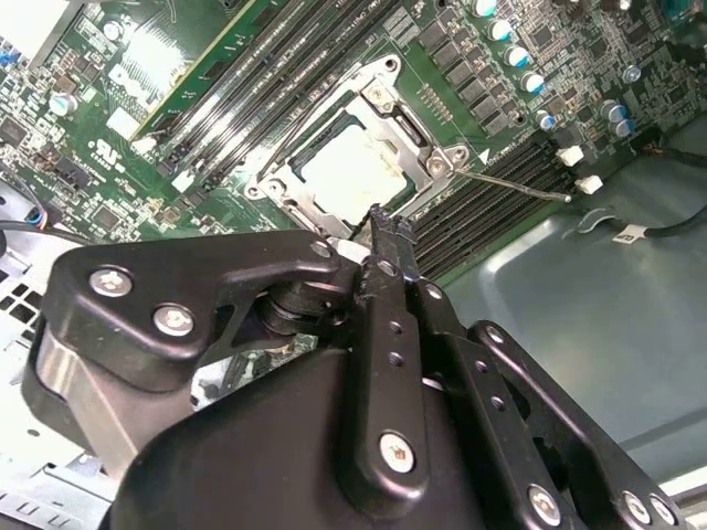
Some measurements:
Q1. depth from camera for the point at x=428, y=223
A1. Approximately 24.0 cm.

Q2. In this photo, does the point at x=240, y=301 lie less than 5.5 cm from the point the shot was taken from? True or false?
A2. false

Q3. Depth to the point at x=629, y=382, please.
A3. That's 15.8 cm.

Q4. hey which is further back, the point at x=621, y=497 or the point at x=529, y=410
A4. The point at x=529, y=410 is more distant.

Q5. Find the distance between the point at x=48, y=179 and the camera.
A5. It's about 23.0 cm away.

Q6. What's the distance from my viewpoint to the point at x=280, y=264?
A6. Looks like 9.8 cm.

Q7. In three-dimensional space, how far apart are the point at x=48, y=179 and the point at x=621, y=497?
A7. Close to 27.3 cm.

